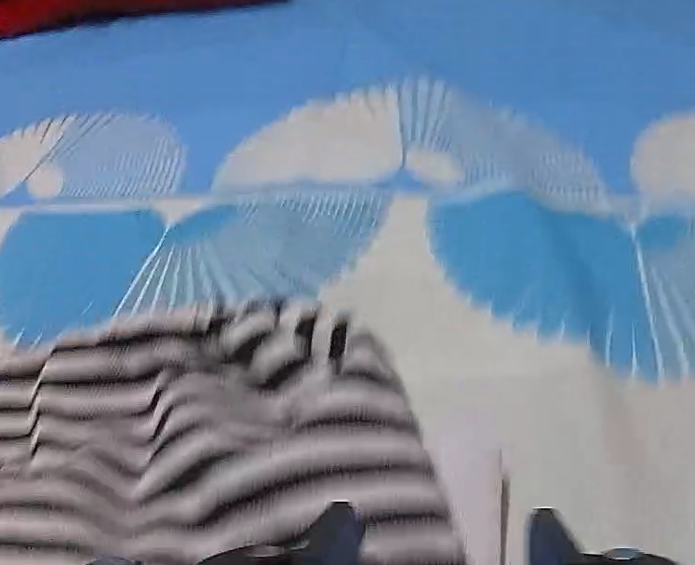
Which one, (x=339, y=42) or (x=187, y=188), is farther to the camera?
(x=339, y=42)

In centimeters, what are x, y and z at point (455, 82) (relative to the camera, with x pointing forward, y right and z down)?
(60.3, 9.2, -18.1)

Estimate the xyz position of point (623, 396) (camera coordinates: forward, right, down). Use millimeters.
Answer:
(310, 131, 53)

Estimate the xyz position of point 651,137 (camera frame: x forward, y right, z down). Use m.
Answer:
(0.514, 0.239, -0.122)

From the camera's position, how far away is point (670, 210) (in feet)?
1.408

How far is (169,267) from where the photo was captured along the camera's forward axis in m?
0.428

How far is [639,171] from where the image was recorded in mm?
470

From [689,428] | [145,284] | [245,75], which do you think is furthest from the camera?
[245,75]

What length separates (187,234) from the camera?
1.493ft

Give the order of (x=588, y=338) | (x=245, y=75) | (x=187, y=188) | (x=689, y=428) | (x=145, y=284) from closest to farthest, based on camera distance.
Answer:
(x=689, y=428), (x=588, y=338), (x=145, y=284), (x=187, y=188), (x=245, y=75)

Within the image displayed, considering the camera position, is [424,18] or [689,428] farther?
[424,18]

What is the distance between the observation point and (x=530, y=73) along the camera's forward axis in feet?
2.029

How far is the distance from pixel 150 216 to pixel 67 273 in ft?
0.241

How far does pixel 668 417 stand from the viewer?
0.972 feet

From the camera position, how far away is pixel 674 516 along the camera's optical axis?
0.838 feet

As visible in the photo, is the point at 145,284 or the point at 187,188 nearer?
the point at 145,284

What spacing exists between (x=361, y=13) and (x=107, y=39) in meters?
0.313

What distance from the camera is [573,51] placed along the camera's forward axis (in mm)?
659

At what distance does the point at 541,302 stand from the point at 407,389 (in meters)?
0.096

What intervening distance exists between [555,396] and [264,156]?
30.5 centimetres

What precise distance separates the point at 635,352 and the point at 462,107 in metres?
0.300

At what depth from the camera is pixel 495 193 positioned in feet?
1.496

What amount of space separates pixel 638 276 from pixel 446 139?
0.199 meters
